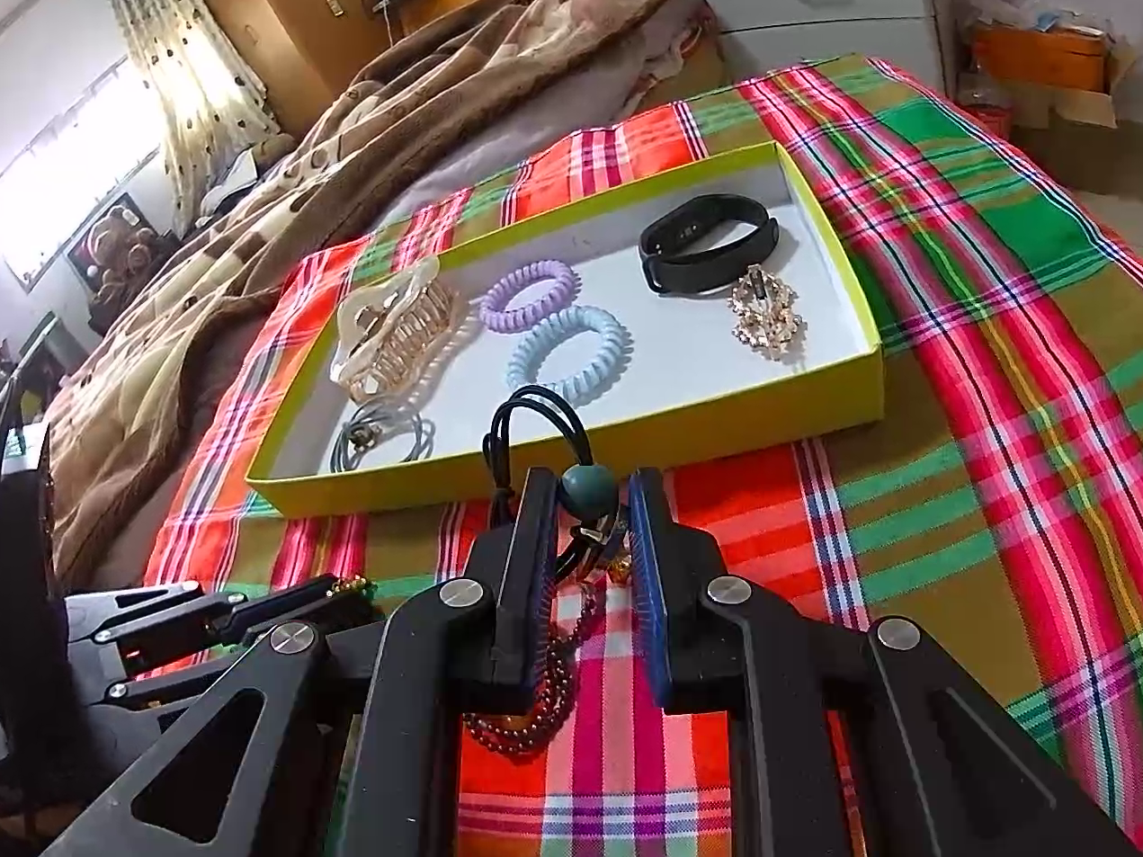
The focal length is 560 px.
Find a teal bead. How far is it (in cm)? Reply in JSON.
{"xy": [589, 487], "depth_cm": 11.6}
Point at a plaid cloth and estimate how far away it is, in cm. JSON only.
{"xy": [1039, 373], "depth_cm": 14.2}
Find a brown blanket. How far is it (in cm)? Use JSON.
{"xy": [124, 423], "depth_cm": 63.9}
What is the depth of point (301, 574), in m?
0.221
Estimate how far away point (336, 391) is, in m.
0.305
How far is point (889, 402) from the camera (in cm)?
16.5
